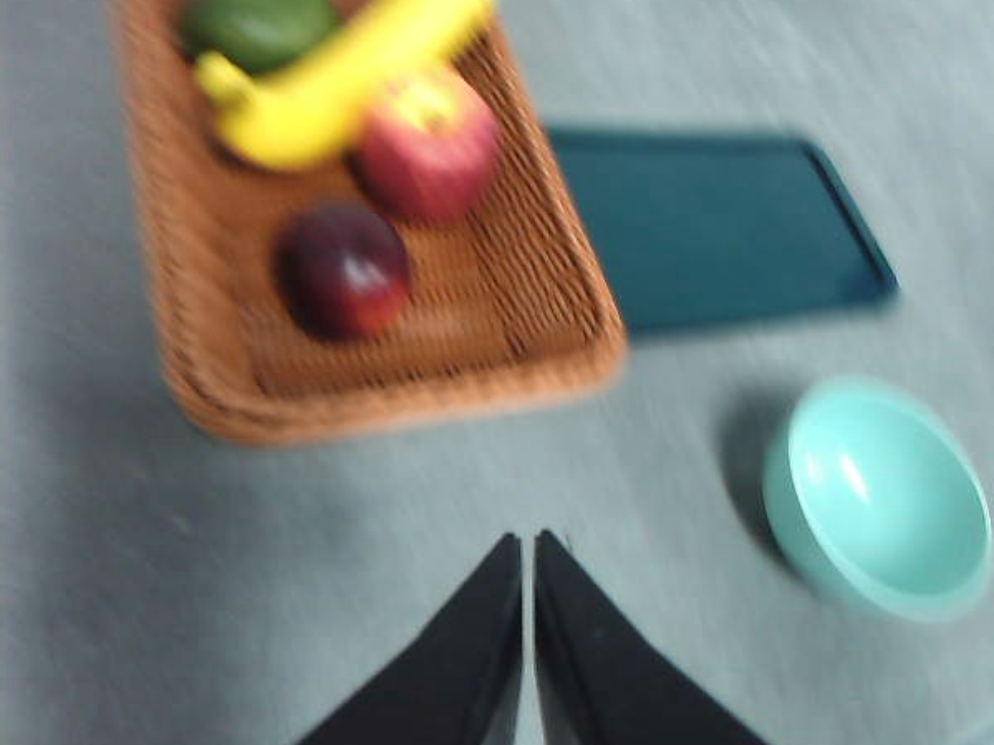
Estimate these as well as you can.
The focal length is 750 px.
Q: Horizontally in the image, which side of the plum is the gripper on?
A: right
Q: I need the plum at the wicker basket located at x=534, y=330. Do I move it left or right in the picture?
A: right
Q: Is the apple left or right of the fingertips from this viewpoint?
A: left
